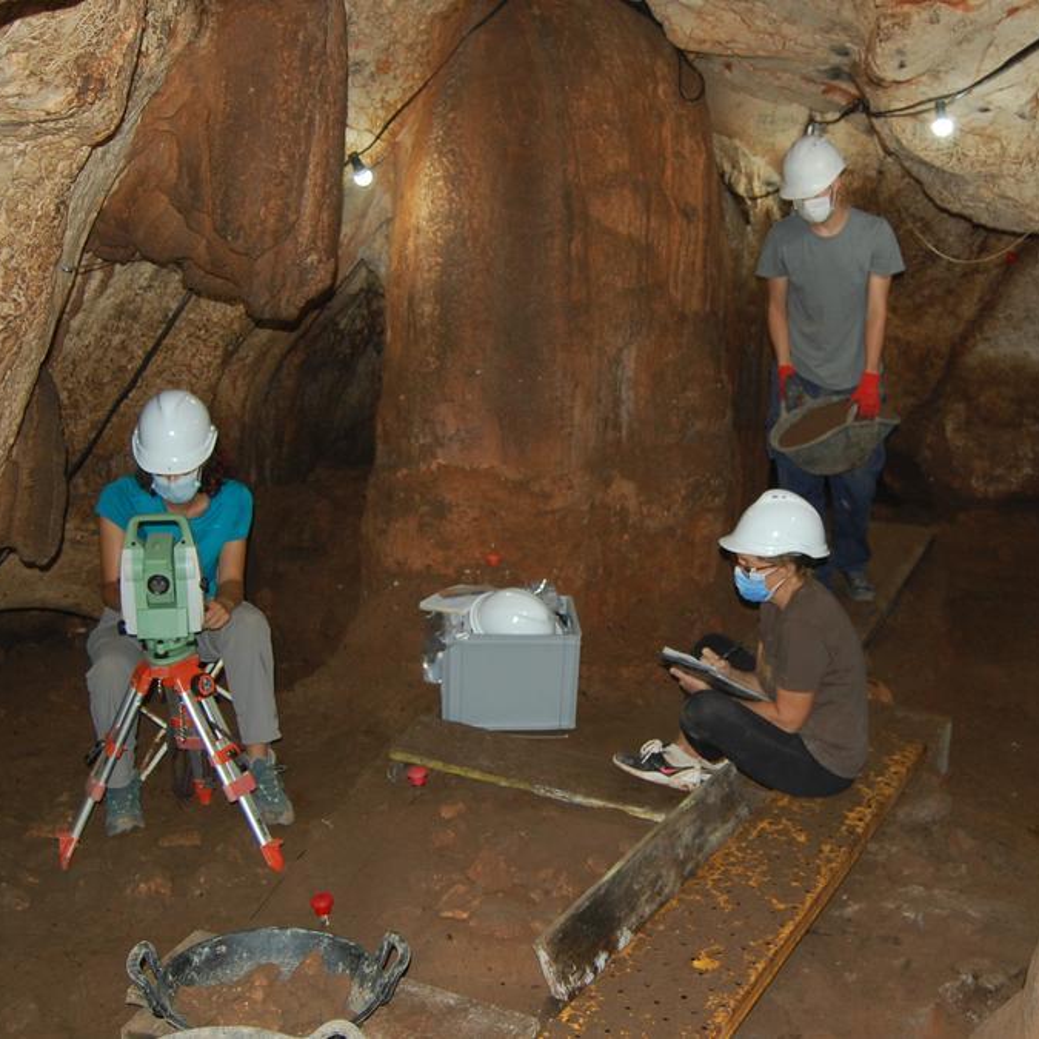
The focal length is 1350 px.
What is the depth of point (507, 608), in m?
5.68
